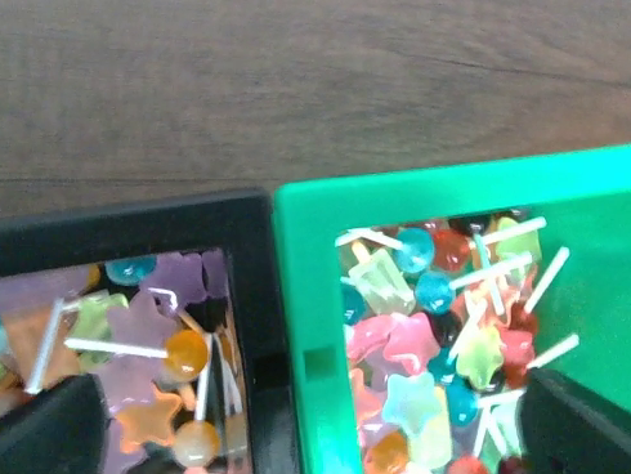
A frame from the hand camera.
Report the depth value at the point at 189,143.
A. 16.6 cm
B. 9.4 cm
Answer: A.
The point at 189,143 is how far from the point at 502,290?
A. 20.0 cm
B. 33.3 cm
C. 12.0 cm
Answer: C.
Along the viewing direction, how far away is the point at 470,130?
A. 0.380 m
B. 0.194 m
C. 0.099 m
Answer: B.
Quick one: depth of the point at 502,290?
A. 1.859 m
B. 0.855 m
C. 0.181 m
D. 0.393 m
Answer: C.
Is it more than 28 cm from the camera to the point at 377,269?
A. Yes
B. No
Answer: B.
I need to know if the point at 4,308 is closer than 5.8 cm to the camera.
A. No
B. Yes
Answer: A.
